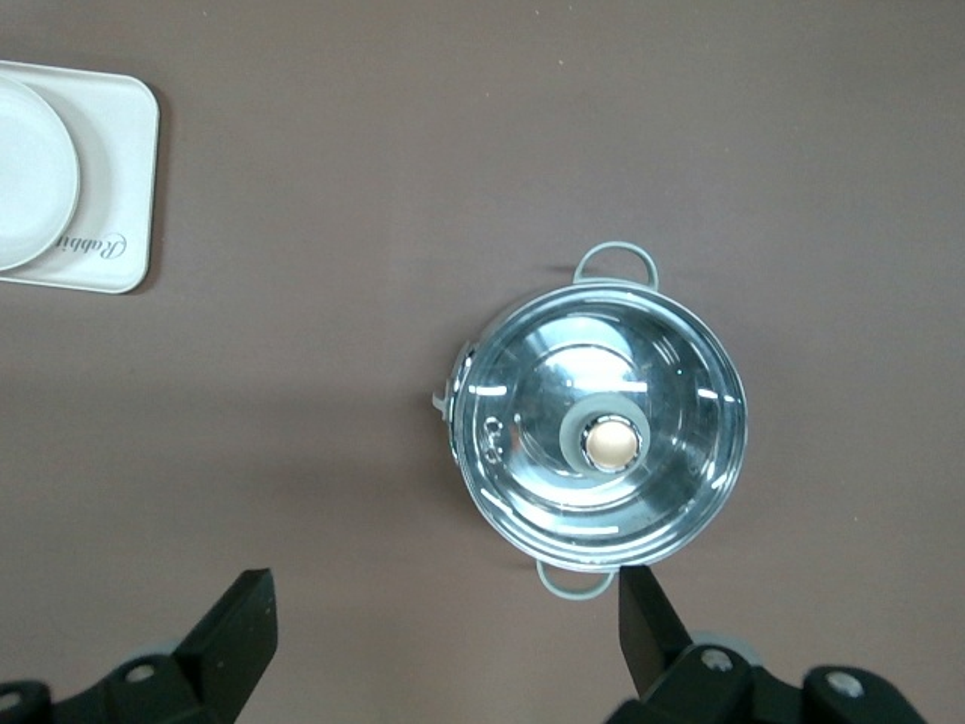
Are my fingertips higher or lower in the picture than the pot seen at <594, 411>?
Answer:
lower
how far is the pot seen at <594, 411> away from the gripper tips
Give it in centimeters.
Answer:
29 cm
